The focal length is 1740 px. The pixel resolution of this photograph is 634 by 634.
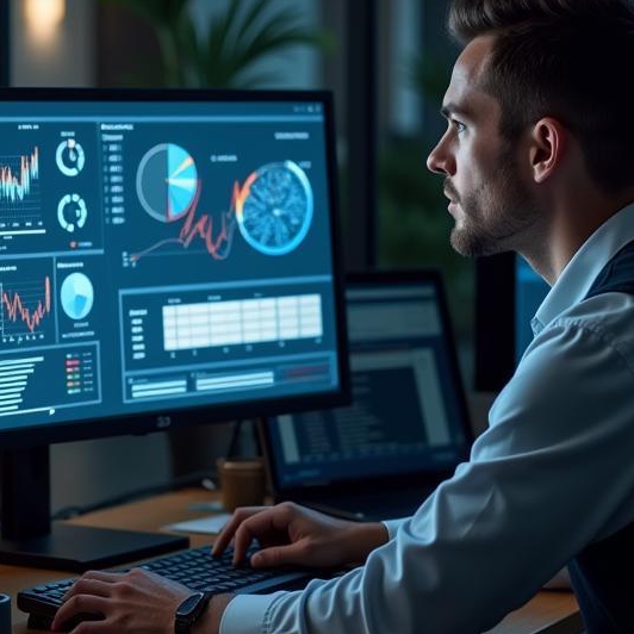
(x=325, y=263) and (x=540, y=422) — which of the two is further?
(x=325, y=263)

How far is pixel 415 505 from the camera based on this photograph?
254cm

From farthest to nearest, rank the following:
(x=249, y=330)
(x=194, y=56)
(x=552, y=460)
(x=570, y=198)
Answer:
(x=194, y=56)
(x=249, y=330)
(x=570, y=198)
(x=552, y=460)

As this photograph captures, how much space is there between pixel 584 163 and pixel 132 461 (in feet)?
19.1

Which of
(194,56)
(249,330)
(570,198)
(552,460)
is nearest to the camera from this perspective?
(552,460)

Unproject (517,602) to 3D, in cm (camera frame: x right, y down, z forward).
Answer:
(19, 27, 163)

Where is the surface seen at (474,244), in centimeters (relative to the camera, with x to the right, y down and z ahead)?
(18, -8, 203)

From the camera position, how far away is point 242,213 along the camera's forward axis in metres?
2.45

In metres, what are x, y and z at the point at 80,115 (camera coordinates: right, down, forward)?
(-0.30, -0.26, 2.23)

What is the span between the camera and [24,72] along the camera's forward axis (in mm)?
10454

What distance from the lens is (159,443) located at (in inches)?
312

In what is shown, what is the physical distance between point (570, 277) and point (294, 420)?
2.73ft

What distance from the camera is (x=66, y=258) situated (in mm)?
2217

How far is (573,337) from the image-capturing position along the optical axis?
5.31ft

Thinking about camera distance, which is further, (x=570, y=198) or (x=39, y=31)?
(x=39, y=31)

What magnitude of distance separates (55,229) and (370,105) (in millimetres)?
1218

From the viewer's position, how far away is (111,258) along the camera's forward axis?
227 cm

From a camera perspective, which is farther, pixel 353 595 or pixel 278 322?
pixel 278 322

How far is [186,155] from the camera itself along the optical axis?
236 cm

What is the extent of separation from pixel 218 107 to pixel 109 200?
0.24m

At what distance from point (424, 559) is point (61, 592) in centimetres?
52

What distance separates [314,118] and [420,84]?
645 centimetres

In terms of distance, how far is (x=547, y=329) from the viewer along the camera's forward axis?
168 cm
